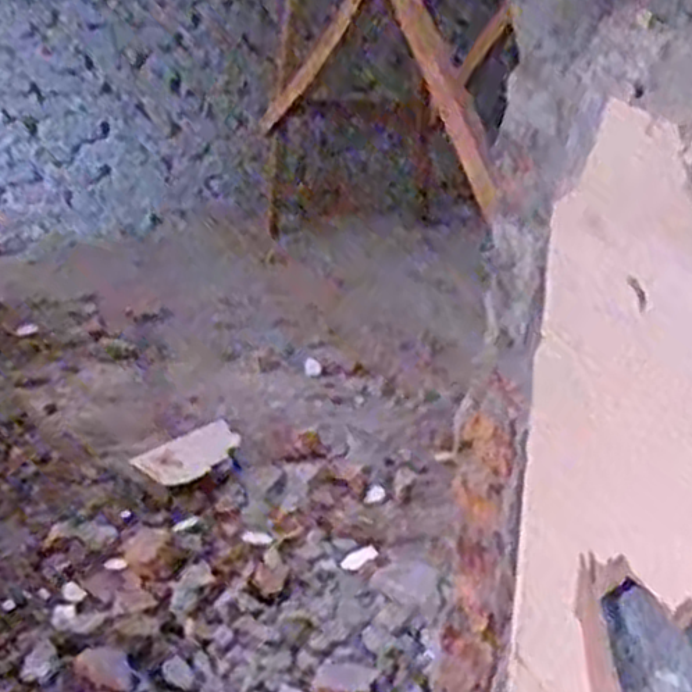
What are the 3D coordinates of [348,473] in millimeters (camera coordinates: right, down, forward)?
(3, 230, 1926)

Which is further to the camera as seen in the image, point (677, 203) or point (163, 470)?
point (163, 470)

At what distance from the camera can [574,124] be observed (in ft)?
2.766

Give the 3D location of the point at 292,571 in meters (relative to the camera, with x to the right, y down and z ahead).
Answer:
(-0.080, 0.337, 1.590)

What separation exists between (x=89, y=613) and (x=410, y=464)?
0.711 m

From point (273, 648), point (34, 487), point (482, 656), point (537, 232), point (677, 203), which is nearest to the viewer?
point (677, 203)

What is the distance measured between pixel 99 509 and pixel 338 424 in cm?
57.7

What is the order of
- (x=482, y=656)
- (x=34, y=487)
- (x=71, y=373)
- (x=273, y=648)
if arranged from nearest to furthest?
(x=482, y=656), (x=273, y=648), (x=34, y=487), (x=71, y=373)

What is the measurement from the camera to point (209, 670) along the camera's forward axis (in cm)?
138.1

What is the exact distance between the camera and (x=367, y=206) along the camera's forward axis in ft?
9.127

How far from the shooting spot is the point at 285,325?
8.548 ft

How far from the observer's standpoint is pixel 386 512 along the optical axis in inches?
70.23

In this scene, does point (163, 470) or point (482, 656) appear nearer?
point (482, 656)

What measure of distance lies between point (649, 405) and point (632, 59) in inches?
10.03

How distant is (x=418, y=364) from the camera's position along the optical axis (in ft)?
7.698

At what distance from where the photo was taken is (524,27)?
881 mm

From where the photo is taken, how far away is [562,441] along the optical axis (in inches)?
35.09

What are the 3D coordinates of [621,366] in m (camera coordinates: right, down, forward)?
(0.205, 0.015, 0.791)

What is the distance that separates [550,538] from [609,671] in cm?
11.8

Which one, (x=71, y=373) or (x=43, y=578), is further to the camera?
(x=71, y=373)

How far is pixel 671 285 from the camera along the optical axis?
71.2 cm

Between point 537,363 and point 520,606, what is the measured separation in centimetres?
24.1

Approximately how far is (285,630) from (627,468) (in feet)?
2.555
